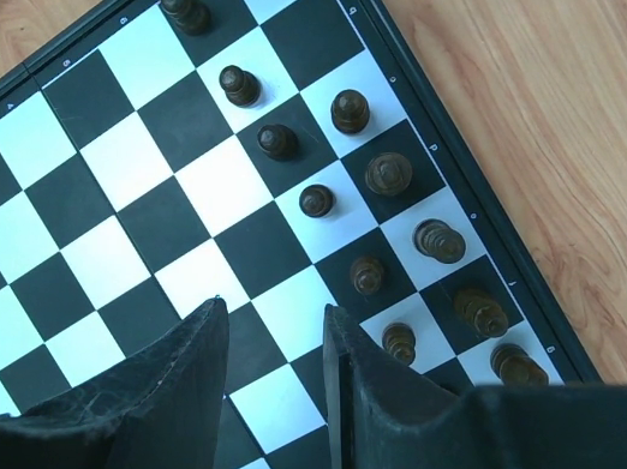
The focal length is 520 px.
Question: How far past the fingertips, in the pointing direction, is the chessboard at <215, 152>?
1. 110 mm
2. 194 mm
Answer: 1

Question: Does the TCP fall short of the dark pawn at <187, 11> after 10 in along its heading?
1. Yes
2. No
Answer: 2

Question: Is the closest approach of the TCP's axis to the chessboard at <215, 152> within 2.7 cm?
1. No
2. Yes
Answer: 1

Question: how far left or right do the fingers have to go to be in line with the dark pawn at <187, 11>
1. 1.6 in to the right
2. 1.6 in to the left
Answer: 2

